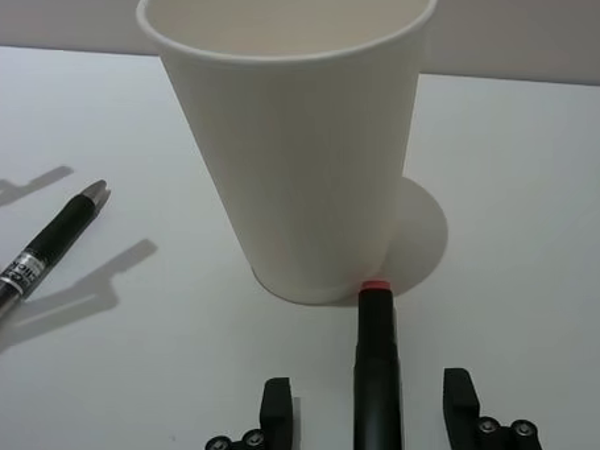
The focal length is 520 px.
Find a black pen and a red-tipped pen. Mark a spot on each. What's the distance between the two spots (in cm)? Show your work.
Black pen: pixel (17, 279), depth ~ 21.4 cm
Red-tipped pen: pixel (377, 334), depth ~ 18.1 cm
Gap in the image plane ~ 14.9 cm
Depth gap = 21.4 - 18.1 = 3.3 cm
Total distance = sqrt(gap in the image plane**2 + depth gap**2) = sqrt(14.9**2 + 3.3**2) = 15.3 cm
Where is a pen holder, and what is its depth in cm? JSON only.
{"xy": [294, 123], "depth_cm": 13.5}
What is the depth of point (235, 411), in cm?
18.2
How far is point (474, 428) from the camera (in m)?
0.150
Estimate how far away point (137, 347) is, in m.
0.201
